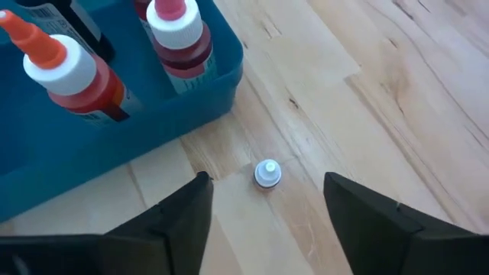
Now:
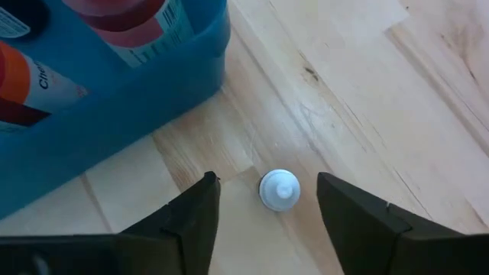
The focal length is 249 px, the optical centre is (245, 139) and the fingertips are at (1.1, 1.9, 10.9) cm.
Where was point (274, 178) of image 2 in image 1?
[265, 164]
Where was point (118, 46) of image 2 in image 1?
[176, 77]
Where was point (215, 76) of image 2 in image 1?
[229, 101]
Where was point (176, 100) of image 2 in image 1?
[203, 113]
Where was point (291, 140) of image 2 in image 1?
[278, 147]
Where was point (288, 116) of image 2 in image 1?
[276, 131]
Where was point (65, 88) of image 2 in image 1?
[135, 99]
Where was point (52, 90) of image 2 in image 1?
[131, 100]
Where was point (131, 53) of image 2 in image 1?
[184, 82]
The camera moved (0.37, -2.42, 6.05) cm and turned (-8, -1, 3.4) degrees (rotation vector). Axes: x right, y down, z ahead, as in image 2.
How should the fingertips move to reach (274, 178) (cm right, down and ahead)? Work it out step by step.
Same point in image 1: (265, 164)
Lens distortion: small
Corrected for the turn = (265, 164) rotated by (8, 1, -3.4) degrees = (270, 128)
Shift in y = 128 - 178 = -50 px
Pixels from centre = 128 - 139 = -11 px
Depth = (focal length * move down - pixels from centre * move ahead) / shift = (249 * (-2.42) - (-11) * 6.05) / (-50) = (-602.58 - (-66.55)) / (-50) = -536.03 / (-50) = 10.7 cm
Right of the camera = (x - centre x) * depth / focal length = (274 - 245) * 10.7 / 249 = 1.2 cm
Down from the camera = (y - centre y) * depth / focal length = (178 - 139) * 10.7 / 249 = 1.7 cm
Offset = (right, down, depth) - fingertips = (1.2, 1.7, 10.7) - (1.1, 1.9, 10.9) = (0.1, -0.2, -0.2) cm
If I closed now, would that point be between the fingertips? yes
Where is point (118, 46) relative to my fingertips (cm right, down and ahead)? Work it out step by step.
Same point in image 1: (176, 77)
Lens distortion: small
Corrected for the turn = (176, 77) rotated by (8, 1, -3.4) degrees = (173, 43)
Shift in x = 173 - 118 = 55 px
Pixels from centre = 173 - 245 = -72 px
Depth = (focal length * move right - pixels from centre * move ahead) / shift = (249 * 0.37 - (-72) * 6.05) / 55 = (92.13 - (-435.6)) / 55 = 527.73 / 55 = 9.6 cm
Right of the camera = (x - centre x) * depth / focal length = (118 - 245) * 9.6 / 249 = -4.9 cm
Down from the camera = (y - centre y) * depth / focal length = (46 - 139) * 9.6 / 249 = -3.6 cm
Offset = (right, down, depth) - fingertips = (-4.9, -3.6, 9.6) - (1.1, 1.9, 10.9) = (-6.0, -5.5, -1.3) cm
If I closed now, would that point be between the fingertips? no
